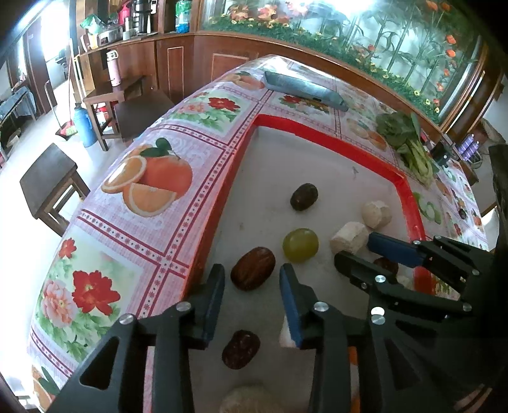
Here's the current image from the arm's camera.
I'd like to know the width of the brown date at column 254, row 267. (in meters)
Approximately 0.02 m.
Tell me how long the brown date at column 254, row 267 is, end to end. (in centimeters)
Approximately 3 cm.
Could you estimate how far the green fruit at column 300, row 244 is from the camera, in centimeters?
Approximately 13 cm.
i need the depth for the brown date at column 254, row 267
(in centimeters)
Approximately 12 cm.
